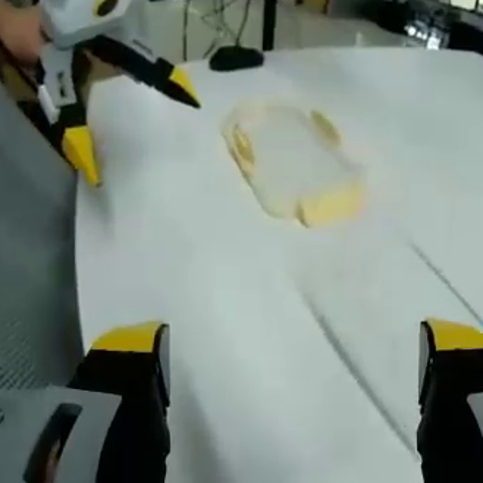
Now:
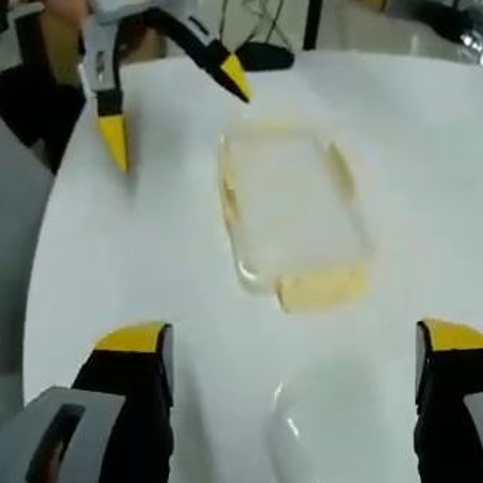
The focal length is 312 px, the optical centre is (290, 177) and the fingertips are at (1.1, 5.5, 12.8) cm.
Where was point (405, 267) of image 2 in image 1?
[392, 187]
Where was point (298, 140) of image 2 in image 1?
[285, 113]
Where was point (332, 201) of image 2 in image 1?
[324, 150]
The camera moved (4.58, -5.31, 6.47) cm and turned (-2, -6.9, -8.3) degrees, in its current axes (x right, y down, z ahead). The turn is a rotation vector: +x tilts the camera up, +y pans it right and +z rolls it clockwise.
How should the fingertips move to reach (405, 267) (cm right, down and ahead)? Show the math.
Same point in image 1: (392, 187)
Lens distortion: too large to triangulate
Estimated depth ≈ 22.6 cm
Right of the camera ≈ 9.1 cm
Down from the camera ≈ 7.1 cm
Offset = (right, down, depth) - fingertips = (9.1, 7.1, 22.6) - (1.1, 5.5, 12.8) = (8.0, 1.6, 9.8) cm
Between the fingers? no
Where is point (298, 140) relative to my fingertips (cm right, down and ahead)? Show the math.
Same point in image 1: (285, 113)
Lens distortion: small
Corrected for the turn = (285, 113) rotated by (2, 6.9, 8.3) degrees = (333, 104)
Disparity in y = 104 - 140 = -36 px
Pixels from centre = 104 - 177 = -73 px
Depth = (focal length * move down - pixels from centre * move ahead) / disparity = (312 * (-5.31) - (-73) * 6.47) / (-36) = (-1656.72 - (-472.31)) / (-36) = -1184.41 / (-36) = 32.9 cm
Right of the camera = (x - centre x) * depth / focal length = (298 - 290) * 32.9 / 312 = 0.8 cm
Down from the camera = (y - centre y) * depth / focal length = (140 - 177) * 32.9 / 312 = -3.9 cm
Offset = (right, down, depth) - fingertips = (0.8, -3.9, 32.9) - (1.1, 5.5, 12.8) = (-0.3, -9.4, 20.1) cm
Between the fingers? no
